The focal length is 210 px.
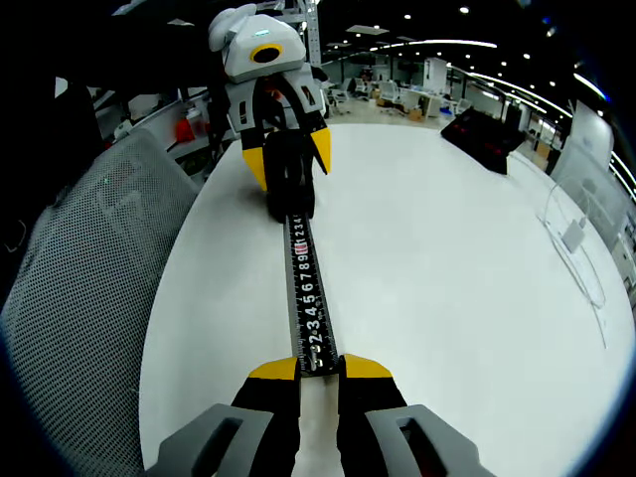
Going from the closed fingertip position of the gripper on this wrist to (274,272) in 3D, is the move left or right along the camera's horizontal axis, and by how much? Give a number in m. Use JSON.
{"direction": "left", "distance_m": 0.041}

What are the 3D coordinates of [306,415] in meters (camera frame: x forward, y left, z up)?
(0.098, 0.008, -0.098)

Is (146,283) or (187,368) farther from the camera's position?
(146,283)

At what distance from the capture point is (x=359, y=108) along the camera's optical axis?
3429 millimetres

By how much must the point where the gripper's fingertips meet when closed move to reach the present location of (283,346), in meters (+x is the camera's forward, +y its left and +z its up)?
(0.004, 0.028, -0.001)

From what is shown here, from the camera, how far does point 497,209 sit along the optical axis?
0.21m

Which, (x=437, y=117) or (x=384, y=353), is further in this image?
(x=437, y=117)

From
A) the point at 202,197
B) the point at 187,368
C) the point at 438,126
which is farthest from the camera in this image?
the point at 438,126

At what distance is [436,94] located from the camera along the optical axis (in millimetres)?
3196

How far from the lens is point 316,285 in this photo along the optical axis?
0.15 meters

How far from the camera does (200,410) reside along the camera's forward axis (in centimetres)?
9.6

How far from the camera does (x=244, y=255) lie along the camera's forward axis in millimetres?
183

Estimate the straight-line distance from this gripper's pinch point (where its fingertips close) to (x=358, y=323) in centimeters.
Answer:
2.8

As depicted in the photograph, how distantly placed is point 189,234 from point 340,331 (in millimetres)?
198

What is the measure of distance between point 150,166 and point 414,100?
182.32 inches

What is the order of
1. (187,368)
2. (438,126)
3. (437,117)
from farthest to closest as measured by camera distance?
(437,117), (438,126), (187,368)

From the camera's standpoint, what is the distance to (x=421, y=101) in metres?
3.10

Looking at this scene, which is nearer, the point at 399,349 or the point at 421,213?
the point at 399,349

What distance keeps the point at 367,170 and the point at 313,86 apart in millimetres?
142

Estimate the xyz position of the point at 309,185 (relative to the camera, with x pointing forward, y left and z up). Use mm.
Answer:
(207, 11, 69)

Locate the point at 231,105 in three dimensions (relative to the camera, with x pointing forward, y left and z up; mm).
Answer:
(172, 96, 159)

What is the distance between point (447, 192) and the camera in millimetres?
234

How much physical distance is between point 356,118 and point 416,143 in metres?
3.25

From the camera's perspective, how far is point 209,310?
5.84 inches

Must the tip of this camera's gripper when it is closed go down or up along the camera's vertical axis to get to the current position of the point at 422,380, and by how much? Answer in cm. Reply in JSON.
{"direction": "down", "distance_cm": 2.1}

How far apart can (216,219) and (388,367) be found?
22.8cm

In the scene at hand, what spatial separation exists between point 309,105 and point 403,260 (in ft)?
0.57
